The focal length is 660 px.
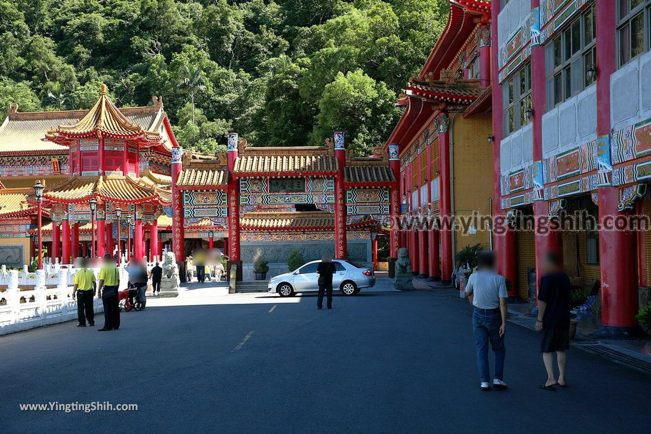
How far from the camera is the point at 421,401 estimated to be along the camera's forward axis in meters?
7.53

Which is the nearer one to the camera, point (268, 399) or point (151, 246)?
point (268, 399)

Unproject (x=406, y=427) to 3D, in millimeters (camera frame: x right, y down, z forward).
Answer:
(789, 2048, 6457)

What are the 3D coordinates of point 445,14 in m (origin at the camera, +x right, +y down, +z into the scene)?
(10.15, -17.04, 55.91)

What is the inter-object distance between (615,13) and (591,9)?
52.0 inches

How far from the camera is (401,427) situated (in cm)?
643

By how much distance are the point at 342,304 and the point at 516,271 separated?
5538 millimetres

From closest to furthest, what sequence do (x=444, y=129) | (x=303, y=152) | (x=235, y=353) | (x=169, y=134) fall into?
(x=235, y=353), (x=444, y=129), (x=303, y=152), (x=169, y=134)

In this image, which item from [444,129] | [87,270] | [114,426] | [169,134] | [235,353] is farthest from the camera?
[169,134]

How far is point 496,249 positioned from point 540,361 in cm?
1144

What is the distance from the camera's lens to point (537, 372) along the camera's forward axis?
9.32 metres

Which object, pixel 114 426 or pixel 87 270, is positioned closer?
pixel 114 426

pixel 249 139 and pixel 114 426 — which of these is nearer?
pixel 114 426

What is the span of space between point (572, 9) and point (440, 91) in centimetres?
1067

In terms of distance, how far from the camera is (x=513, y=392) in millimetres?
8031

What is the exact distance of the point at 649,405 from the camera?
7.38 metres

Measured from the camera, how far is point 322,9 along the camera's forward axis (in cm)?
7531

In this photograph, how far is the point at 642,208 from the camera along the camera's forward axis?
569 inches

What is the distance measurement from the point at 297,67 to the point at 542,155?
4307 centimetres

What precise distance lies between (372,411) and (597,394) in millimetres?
2874

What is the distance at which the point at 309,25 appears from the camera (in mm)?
78875

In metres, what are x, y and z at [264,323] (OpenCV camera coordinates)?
(-1.45, 2.56, 15.88)

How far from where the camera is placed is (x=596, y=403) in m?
7.45
